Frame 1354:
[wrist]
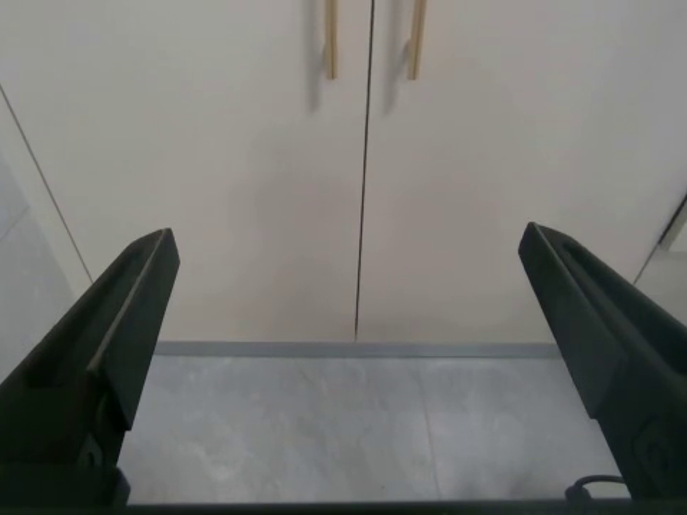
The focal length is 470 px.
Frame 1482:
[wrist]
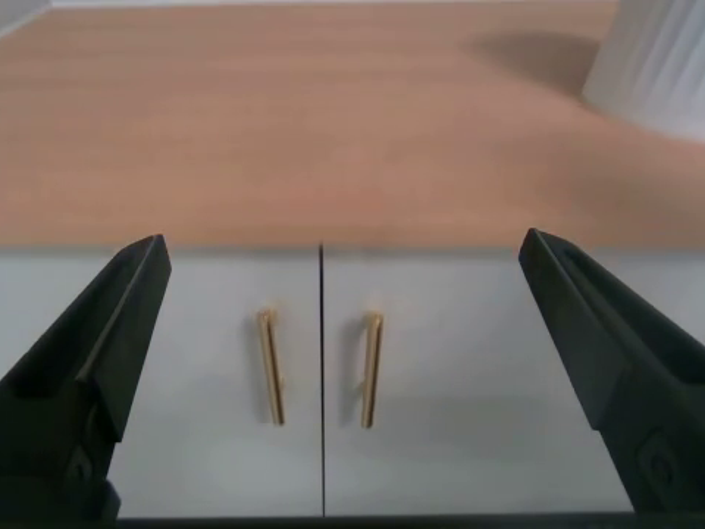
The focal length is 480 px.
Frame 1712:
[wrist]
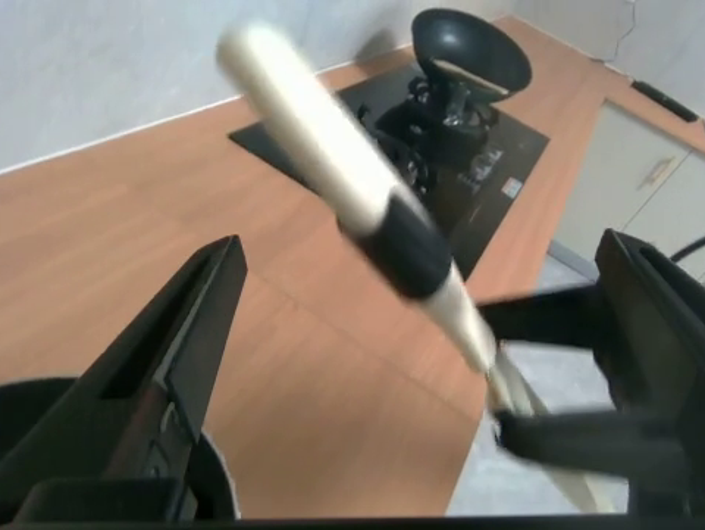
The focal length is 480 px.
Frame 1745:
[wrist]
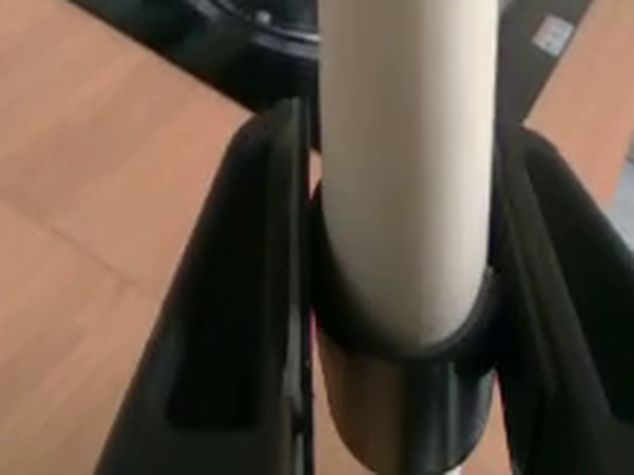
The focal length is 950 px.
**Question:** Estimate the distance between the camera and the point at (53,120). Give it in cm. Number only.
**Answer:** 57.1

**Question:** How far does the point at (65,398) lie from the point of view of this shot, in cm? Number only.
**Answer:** 45.5

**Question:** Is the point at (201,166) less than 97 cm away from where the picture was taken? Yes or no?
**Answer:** Yes.

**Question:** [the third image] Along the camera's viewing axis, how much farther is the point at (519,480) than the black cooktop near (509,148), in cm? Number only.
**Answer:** 39.5

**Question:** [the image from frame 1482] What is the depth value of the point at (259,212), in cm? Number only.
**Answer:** 32.3

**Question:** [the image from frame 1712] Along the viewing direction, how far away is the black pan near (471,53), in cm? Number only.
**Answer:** 107.8

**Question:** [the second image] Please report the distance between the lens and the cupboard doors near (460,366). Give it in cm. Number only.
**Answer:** 42.7

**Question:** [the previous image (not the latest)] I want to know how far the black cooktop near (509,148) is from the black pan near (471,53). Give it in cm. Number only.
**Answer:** 25.5

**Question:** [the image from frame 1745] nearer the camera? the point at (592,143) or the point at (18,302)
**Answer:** point at (18,302)

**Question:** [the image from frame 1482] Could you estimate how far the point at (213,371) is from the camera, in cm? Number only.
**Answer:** 41.3

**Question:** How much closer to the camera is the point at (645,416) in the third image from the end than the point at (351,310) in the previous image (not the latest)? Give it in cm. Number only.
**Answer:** 46.0

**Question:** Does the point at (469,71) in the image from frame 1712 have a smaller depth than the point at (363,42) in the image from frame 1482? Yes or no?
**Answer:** No.

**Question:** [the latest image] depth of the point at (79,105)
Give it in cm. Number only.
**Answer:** 58.7

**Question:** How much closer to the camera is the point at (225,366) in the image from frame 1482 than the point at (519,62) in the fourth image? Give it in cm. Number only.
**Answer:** 41.3

